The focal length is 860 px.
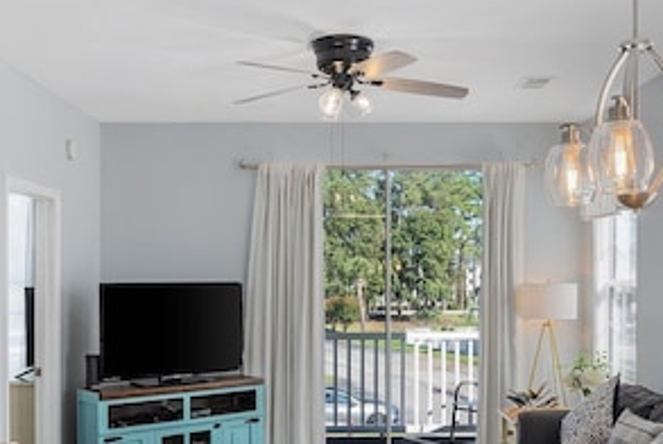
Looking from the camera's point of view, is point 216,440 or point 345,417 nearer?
point 216,440

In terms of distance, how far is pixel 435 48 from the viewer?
171 inches

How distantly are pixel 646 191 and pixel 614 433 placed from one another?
246 cm

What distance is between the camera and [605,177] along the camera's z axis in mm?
1841

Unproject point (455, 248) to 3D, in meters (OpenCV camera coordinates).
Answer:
(0.93, 0.20, 6.38)

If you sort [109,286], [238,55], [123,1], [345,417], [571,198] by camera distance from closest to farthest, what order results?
[571,198] → [123,1] → [238,55] → [109,286] → [345,417]

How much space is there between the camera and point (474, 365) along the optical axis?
6.52 m

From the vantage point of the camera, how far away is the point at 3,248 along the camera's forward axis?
445 centimetres

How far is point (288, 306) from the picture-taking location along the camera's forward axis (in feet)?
20.2

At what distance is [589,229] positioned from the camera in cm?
621

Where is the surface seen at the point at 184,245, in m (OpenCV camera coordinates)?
(-1.07, 0.18, 6.32)

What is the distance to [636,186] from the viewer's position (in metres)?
1.85

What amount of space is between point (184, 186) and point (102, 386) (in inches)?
65.3

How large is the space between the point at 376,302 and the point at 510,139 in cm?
154

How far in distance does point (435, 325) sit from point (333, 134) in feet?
5.24

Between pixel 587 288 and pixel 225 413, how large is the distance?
8.95 feet

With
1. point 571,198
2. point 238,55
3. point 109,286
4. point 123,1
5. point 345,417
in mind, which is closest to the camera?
point 571,198

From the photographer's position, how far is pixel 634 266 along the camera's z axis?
18.0 feet

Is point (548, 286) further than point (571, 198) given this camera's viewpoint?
Yes

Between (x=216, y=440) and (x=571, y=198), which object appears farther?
(x=216, y=440)

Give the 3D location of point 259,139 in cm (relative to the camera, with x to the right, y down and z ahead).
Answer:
(-52, -59, 635)

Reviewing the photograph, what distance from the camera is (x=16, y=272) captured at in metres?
6.32

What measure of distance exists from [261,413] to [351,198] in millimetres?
1709
